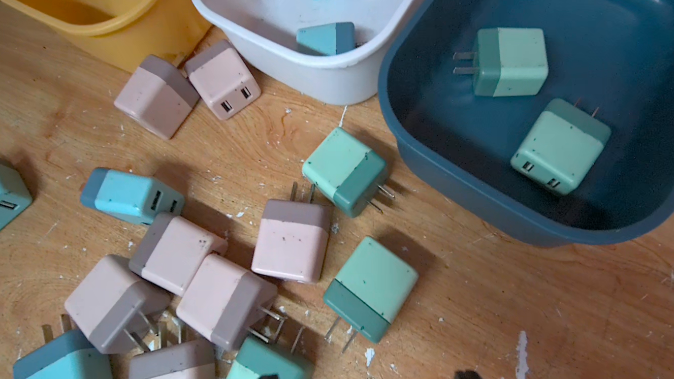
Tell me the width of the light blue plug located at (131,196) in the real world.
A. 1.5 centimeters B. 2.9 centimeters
B

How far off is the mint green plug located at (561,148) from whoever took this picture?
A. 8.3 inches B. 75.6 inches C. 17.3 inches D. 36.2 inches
A

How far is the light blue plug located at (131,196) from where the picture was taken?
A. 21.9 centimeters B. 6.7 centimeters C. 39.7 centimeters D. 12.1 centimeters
A

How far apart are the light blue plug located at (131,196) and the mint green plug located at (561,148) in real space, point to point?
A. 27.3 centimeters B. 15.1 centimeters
A

